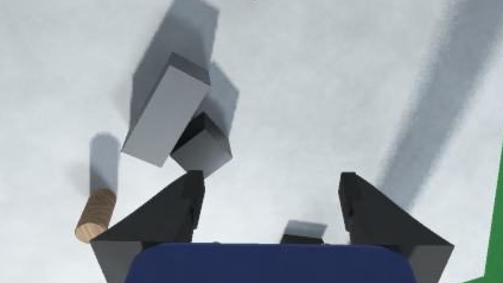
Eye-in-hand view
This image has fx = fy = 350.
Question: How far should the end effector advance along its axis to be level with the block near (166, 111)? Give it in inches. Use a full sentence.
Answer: Along the tool axis, the block near (166, 111) sits beyond the tool tip by 3.1 inches.

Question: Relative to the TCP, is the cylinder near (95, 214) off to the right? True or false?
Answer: false

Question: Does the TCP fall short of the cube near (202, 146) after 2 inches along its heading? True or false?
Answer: true

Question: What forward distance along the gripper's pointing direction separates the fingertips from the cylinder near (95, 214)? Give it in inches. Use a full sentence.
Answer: In the pointing direction, the distance still to close between the jaws and the cylinder near (95, 214) is 2.2 inches.

